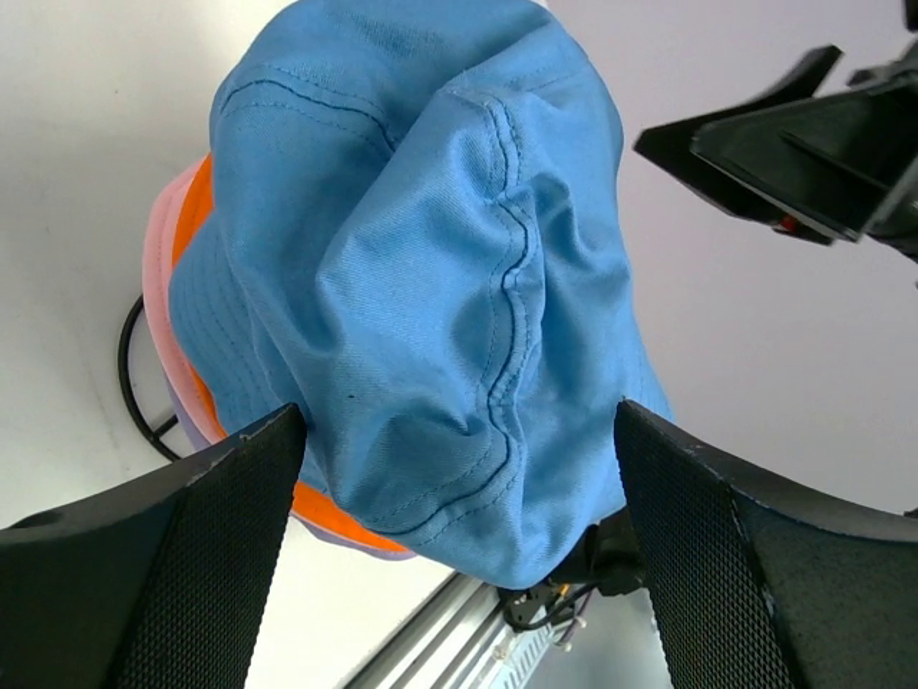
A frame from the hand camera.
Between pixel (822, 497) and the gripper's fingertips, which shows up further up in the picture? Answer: The gripper's fingertips.
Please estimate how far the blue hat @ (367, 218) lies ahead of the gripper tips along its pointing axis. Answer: Around 2.1 centimetres.
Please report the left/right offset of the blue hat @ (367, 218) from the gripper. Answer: 1.8 centimetres left.
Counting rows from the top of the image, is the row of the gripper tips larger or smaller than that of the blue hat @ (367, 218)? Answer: Larger.
